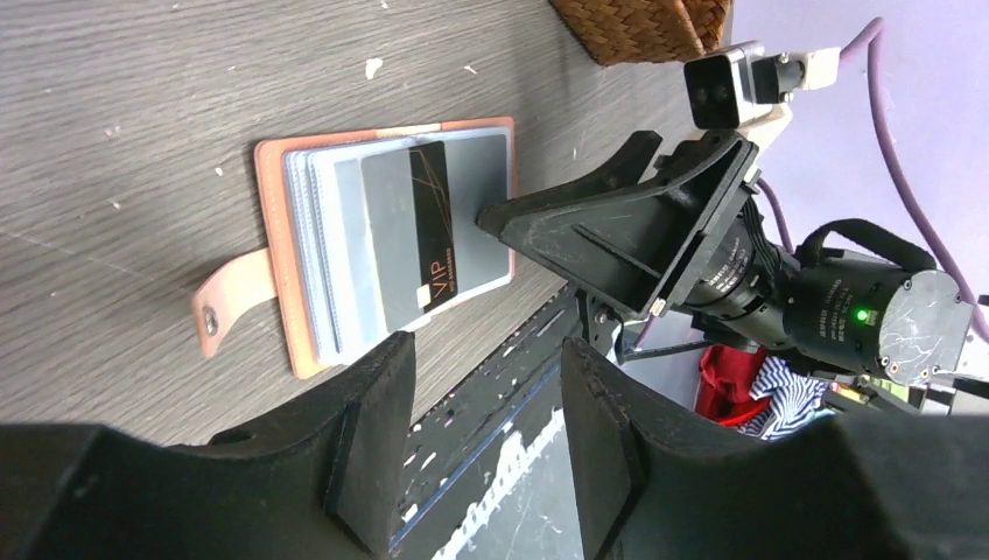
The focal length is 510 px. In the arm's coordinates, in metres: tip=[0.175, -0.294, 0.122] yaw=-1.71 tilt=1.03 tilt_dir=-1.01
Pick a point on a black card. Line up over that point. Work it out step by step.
Black card: at (427, 156)
Spot straight below the gripper: (301, 284)
Error right in the image ~ 0.070 m
Error up in the image ~ 0.050 m
Image right, in the arm's axes = (cos(yaw), sin(yaw)) = (cos(-1.71), sin(-1.71)) = (-0.139, -0.990)
Image up, in the arm's axes = (-sin(yaw), cos(yaw)) = (0.990, -0.139)
Move = error right * image right + error up * image up = 0.070 * (-0.139, -0.990) + 0.050 * (0.990, -0.139) = (0.040, -0.076) m
Goal = tip + move = (0.175, -0.294) + (0.040, -0.076) = (0.215, -0.370) m
Distance to move = sqrt(0.040**2 + (-0.076)**2) = 0.086 m
Already lined up (within 0.02 m)? 0.086 >= 0.02, so no
